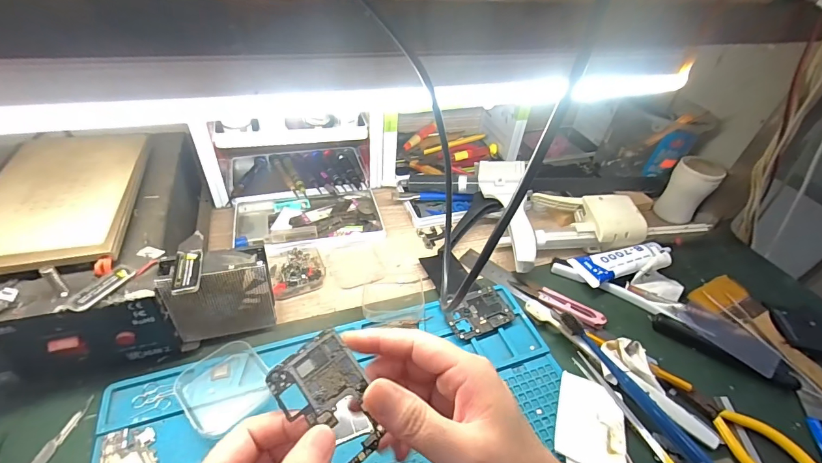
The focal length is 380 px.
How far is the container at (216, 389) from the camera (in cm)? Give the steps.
Edge pixels: (185, 415), (263, 361)
Real span ≈ 7.8 cm
Span in the image = √((263 - 185)² + (415 - 361)²) = 95 px
Depth = focal length × real span / span in the image = 380 × 7.8 / 95 = 31.2 cm
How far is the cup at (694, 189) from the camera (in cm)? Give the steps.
Edge pixels: (708, 159), (663, 220)
Real span ≈ 10.5 cm
Span in the image = √((708 - 663)² + (220 - 159)²) = 76 px
Depth = focal length × real span / span in the image = 380 × 10.5 / 76 = 52.5 cm
